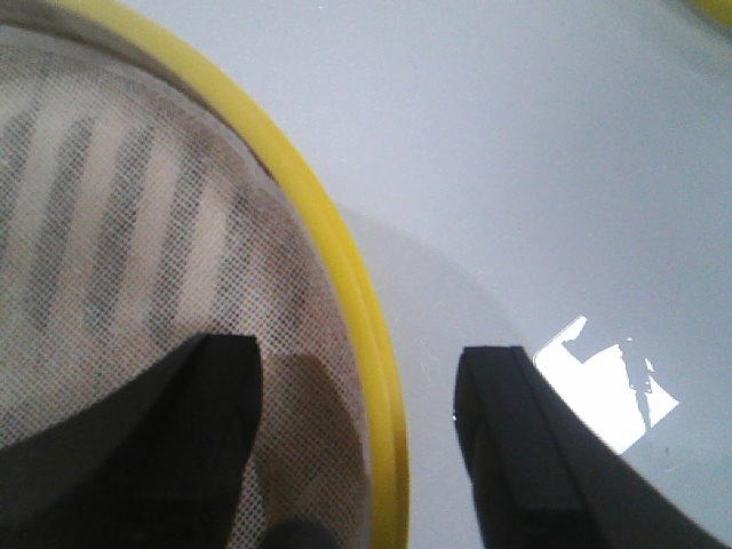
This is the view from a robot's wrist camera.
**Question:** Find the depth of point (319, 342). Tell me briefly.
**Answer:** I'd say 0.180 m.

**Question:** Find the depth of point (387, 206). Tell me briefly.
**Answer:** I'd say 0.236 m.

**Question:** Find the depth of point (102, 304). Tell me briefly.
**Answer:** I'd say 0.184 m.

